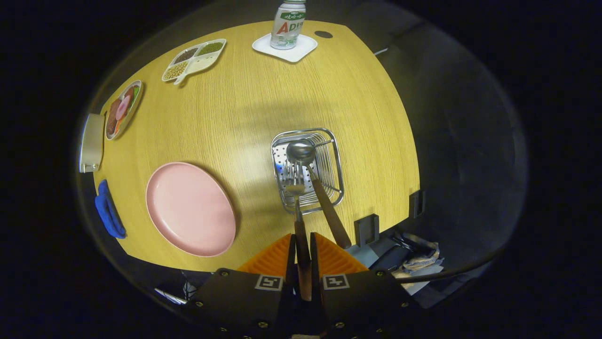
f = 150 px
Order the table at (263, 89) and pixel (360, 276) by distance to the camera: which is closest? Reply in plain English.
Pretty sure it's pixel (360, 276).
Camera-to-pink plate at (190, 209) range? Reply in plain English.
212 millimeters or so.
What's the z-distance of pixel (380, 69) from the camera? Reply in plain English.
I'd say 292 millimeters.
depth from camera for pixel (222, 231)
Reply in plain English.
Pixel (222, 231) sits about 226 millimeters away.
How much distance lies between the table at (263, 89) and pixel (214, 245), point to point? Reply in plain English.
About 356 millimeters apart.
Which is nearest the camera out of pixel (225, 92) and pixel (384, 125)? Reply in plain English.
Pixel (225, 92) sits closer.
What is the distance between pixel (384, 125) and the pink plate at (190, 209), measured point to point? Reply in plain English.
Estimated: 451 millimeters.
